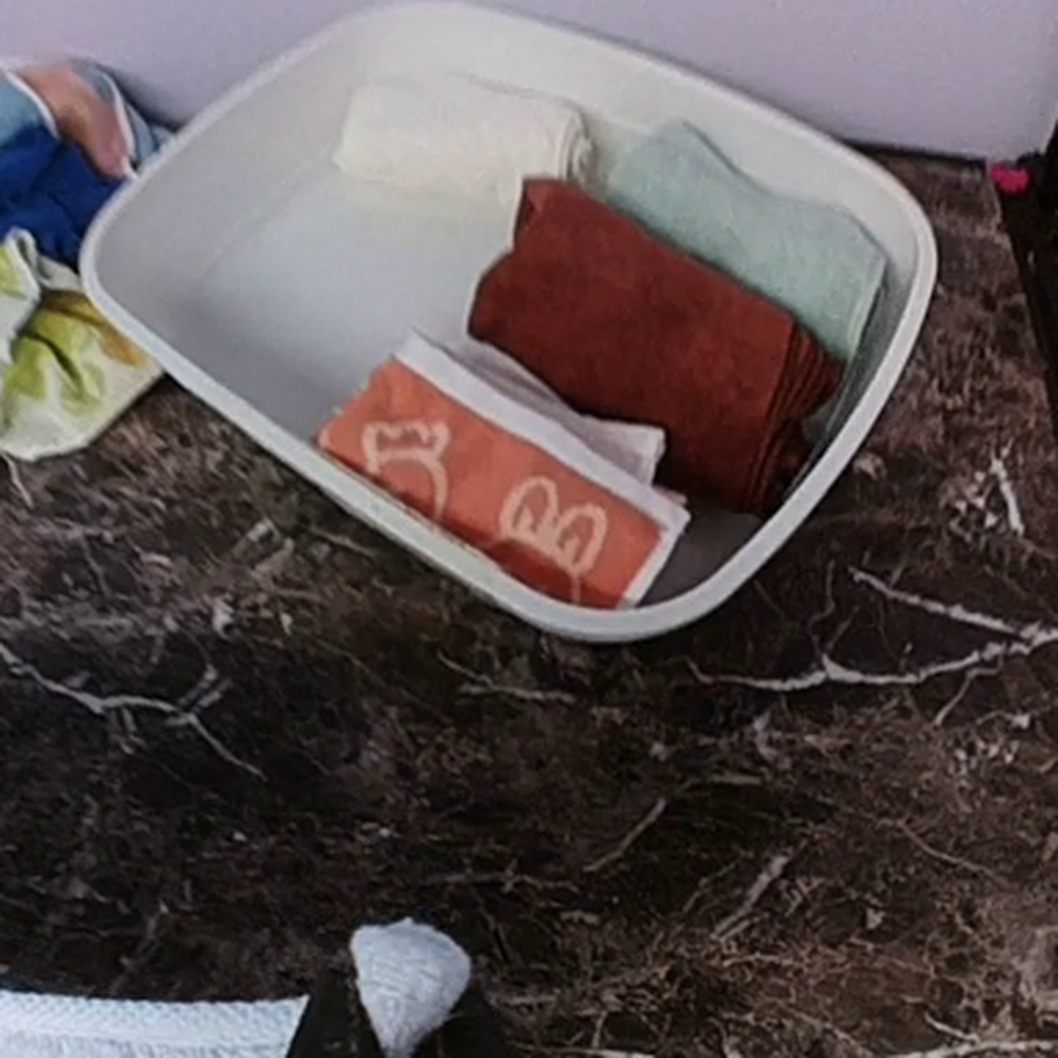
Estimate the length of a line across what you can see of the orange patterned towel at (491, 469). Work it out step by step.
Actual span ≈ 13.0 cm
Endpoints: (367, 388), (653, 576)
Apparent span = √((653 - 367)² + (576 - 388)²) = 342 px
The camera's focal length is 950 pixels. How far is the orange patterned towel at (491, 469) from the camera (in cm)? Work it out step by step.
Distance = focal length · actual span / apparent span = 950 · 13.0 / 342 = 36.1 cm
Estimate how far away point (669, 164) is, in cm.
41.5
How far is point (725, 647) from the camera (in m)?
0.371
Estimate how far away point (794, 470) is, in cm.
36.4
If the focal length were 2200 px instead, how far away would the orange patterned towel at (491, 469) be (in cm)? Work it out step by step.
Distance = focal length · actual span / apparent span = 2200 · 13.0 / 342 = 83.6 cm
